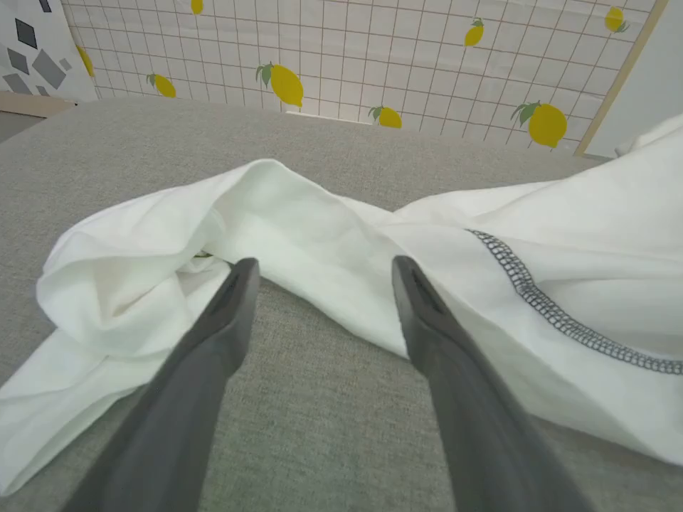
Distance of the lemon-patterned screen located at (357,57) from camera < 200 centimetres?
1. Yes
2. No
1
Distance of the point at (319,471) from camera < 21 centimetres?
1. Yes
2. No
1
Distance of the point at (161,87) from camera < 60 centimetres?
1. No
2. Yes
1
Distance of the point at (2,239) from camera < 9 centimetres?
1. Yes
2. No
2
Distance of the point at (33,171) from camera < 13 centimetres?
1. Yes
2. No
2
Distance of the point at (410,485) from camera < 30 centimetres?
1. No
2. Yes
2
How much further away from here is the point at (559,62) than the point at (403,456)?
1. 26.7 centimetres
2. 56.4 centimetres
2
